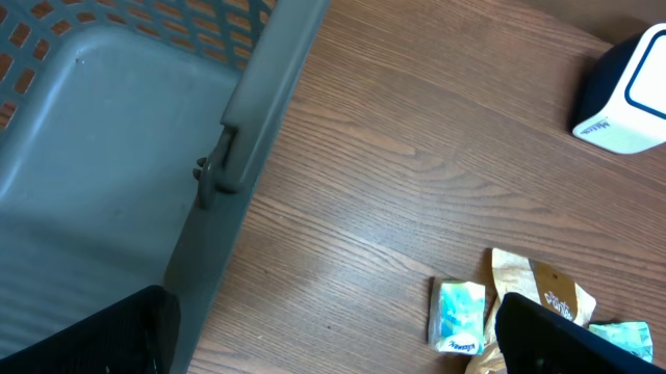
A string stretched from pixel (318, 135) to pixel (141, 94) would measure 7.5 in.
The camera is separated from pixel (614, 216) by 16.7 in.
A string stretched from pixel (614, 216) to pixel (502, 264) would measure 7.1 in.
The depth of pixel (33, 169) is 12.7 in.
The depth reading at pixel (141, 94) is 13.7 in.
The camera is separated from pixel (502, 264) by 14.8 in.
